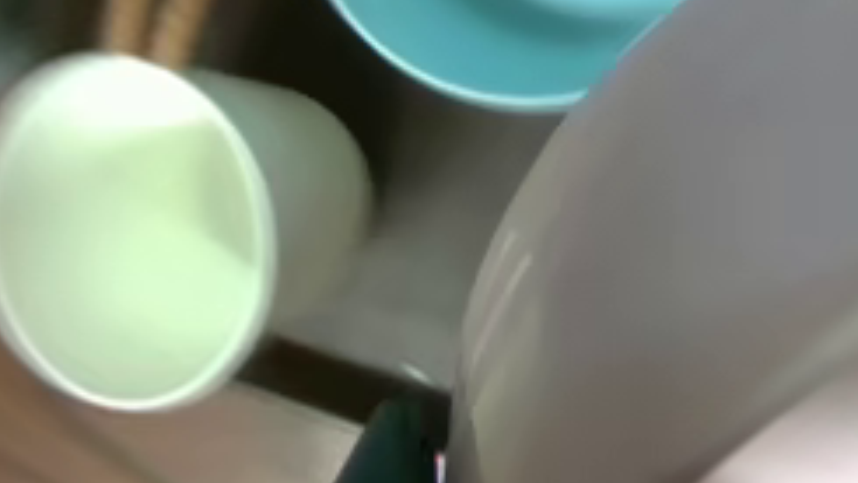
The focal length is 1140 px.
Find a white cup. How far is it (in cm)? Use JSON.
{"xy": [162, 183], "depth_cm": 30.9}
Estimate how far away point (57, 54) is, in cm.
34.9
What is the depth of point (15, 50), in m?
0.346
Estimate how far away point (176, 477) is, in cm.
34.8
